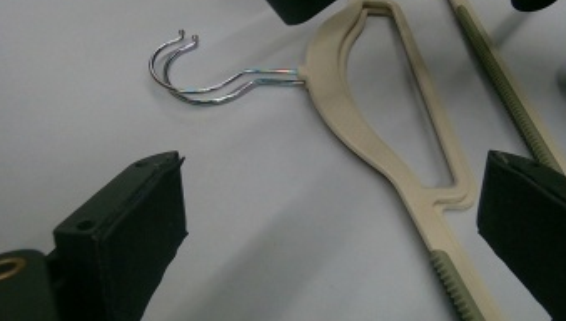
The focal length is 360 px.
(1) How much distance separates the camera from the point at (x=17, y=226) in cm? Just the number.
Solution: 14.3
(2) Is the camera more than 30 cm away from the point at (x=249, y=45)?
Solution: Nope
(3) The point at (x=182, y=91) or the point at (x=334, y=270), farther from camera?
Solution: point at (x=182, y=91)
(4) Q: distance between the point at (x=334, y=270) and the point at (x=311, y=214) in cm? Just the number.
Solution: 2.5
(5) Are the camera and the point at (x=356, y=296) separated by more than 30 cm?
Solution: Nope
